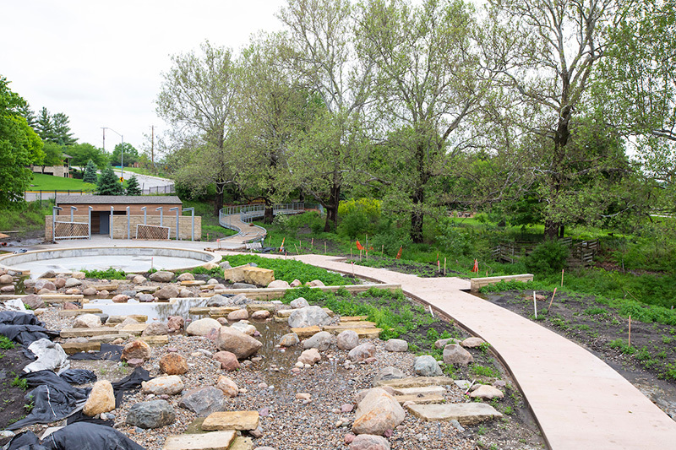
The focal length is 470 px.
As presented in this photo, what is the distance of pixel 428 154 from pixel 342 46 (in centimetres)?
933

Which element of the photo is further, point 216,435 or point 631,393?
point 631,393

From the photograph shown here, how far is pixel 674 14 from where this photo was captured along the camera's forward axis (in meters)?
15.3

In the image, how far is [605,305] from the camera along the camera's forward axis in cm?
1127

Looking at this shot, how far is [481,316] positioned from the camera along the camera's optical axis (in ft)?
34.1

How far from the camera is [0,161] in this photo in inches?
887

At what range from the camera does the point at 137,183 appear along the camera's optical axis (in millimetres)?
46344

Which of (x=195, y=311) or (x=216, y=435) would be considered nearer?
(x=216, y=435)

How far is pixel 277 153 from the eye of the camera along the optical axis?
31.1 m

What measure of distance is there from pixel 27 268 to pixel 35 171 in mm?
71067

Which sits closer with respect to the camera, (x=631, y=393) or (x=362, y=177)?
(x=631, y=393)

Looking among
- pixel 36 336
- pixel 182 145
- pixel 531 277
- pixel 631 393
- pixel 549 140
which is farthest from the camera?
pixel 182 145

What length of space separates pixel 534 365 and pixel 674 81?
13.6 m

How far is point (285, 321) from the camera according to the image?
34.7 feet

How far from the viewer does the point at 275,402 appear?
653 cm

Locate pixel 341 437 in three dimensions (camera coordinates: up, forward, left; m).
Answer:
(-2.51, 5.49, -0.04)

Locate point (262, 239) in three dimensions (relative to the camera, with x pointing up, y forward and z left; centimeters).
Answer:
(-79, 2548, 414)

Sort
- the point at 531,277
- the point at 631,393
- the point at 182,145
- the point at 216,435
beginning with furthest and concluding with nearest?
the point at 182,145 > the point at 531,277 > the point at 631,393 > the point at 216,435

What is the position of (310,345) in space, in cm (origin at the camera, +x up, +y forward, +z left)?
(-228, 880, 52)

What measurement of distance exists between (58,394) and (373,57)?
22655mm

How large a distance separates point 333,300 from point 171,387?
18.5 ft

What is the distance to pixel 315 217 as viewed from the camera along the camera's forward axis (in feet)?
114

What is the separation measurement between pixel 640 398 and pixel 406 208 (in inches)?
650
